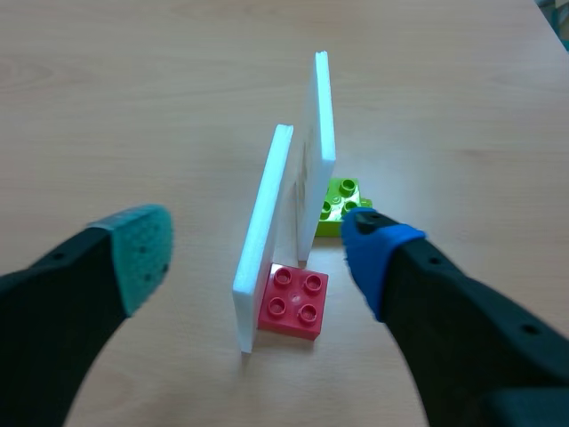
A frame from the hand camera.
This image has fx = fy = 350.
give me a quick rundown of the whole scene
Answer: Two thin white panels stand upright on a table, with a red studded toy brick next to the nearer one and a green one by the farther one. Two dark gripper fingers with coloured tips, one teal and one blue, reach in from the lower left and right.
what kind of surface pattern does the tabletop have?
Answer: faint light wood grain
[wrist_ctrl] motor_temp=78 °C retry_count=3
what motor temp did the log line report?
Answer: The log line reported a motor temp of 78 °C.
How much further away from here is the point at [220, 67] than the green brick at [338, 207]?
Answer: 9.4 centimetres.
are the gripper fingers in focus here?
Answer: No, both fingers look blurry, while the things on the table are sharper.
